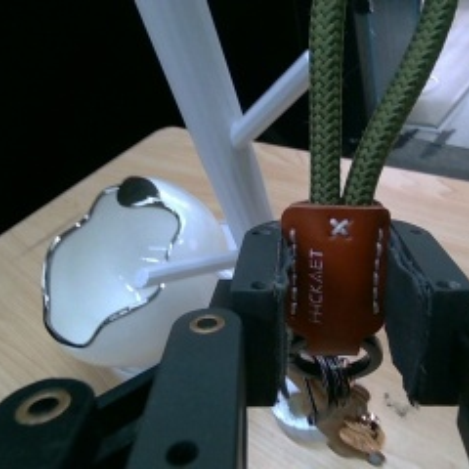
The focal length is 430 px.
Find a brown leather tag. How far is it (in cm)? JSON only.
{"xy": [337, 235], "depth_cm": 8.9}
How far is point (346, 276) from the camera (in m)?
0.091
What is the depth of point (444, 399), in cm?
7.9
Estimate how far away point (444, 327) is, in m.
0.074
